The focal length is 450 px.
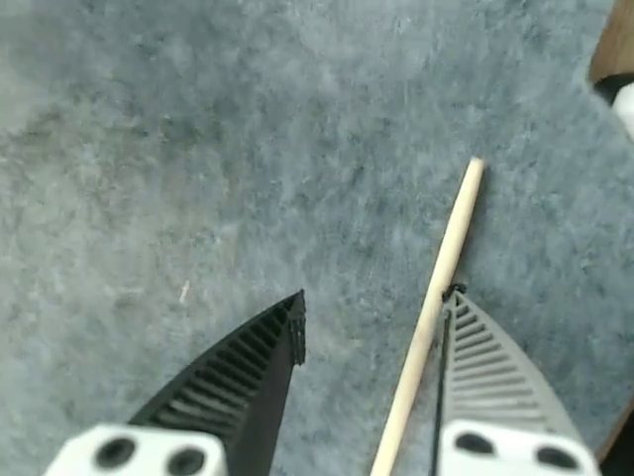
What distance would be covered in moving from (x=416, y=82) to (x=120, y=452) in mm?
115

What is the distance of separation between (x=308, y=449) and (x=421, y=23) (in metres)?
0.135

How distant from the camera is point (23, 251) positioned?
0.148 meters

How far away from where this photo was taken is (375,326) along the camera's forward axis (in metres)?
0.139

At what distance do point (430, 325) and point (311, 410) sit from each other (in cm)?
4.7

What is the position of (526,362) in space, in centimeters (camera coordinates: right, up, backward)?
(4.4, -2.6, -9.5)

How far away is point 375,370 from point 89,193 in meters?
0.106

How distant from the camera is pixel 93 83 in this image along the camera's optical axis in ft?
0.456

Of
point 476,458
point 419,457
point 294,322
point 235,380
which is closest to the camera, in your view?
point 476,458

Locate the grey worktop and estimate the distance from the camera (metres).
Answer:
(199, 149), 0.137 metres

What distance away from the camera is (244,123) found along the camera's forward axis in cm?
13.5

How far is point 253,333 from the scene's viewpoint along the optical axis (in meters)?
0.112

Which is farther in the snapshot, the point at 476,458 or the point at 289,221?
the point at 289,221

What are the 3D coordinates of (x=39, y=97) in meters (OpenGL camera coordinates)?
(-0.088, 0.044, -0.142)

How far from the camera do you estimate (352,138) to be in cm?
13.3

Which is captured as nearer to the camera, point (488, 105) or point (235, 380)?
point (235, 380)

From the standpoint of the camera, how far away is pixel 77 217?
0.144 m

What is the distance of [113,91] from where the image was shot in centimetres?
13.8
